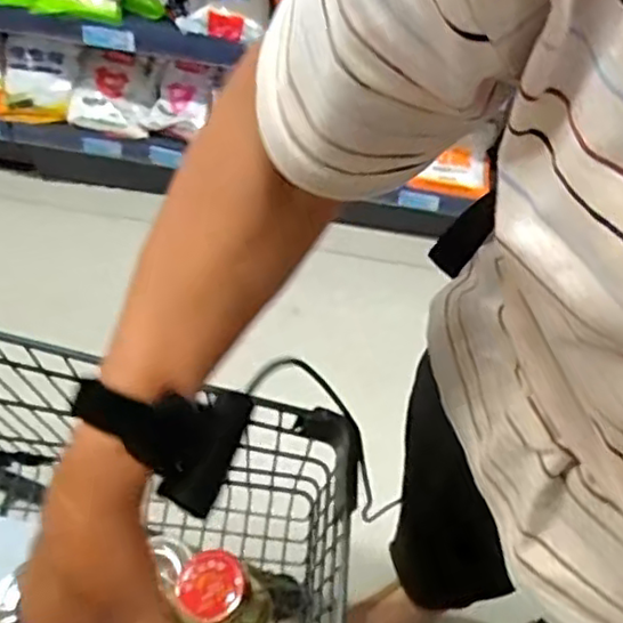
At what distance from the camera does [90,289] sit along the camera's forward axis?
1762 mm

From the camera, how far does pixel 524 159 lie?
0.234 meters

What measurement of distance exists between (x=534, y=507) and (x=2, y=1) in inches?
53.59

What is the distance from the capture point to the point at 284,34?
0.296m

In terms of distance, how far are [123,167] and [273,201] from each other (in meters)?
1.264

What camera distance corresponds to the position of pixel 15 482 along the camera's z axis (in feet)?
3.096

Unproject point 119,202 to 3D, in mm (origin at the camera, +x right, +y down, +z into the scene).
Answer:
(-420, -241, 1601)

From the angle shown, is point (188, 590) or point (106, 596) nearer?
point (106, 596)

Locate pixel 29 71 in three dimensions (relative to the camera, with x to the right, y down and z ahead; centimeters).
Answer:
(-57.5, -49.2, 147.9)

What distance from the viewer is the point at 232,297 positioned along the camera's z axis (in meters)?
0.371

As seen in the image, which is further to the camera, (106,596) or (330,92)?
(106,596)

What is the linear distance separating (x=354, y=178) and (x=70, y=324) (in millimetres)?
1636

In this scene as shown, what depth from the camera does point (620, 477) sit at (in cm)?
31.6

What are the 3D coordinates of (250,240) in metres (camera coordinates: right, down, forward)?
(-0.030, -0.036, 0.363)

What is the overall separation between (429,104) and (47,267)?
5.312 feet

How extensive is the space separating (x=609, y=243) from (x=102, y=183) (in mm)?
1500

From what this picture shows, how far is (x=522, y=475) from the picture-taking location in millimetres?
368

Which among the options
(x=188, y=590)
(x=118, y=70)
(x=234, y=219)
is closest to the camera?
(x=234, y=219)

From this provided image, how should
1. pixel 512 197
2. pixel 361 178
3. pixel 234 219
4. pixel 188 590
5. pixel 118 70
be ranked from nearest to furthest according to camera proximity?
pixel 512 197 → pixel 361 178 → pixel 234 219 → pixel 188 590 → pixel 118 70

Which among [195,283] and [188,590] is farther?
[188,590]

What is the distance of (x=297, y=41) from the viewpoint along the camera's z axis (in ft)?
0.931

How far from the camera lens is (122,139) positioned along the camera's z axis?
4.983ft

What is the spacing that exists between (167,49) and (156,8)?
0.101 meters
